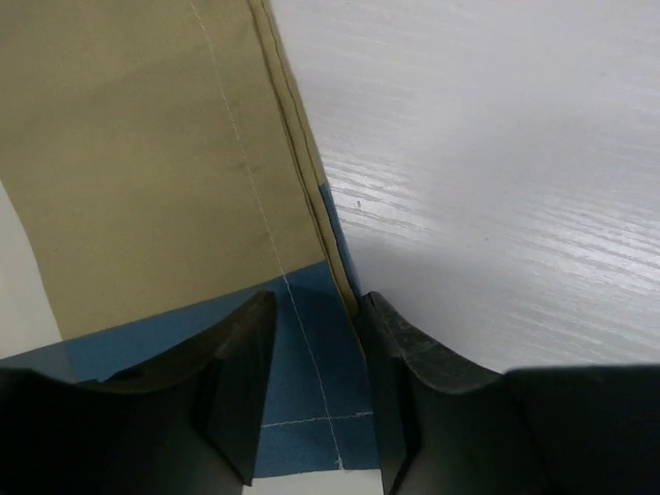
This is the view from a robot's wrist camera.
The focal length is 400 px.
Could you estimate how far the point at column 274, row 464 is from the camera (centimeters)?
Around 16.7 centimeters.

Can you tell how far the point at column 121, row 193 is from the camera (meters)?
Around 0.173 meters.

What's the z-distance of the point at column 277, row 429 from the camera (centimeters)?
Around 16.4 centimeters.

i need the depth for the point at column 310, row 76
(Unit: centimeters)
Around 14.4 centimeters.

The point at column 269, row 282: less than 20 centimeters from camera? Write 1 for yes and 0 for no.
1

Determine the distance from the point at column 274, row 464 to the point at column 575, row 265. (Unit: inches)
Around 5.4 inches.

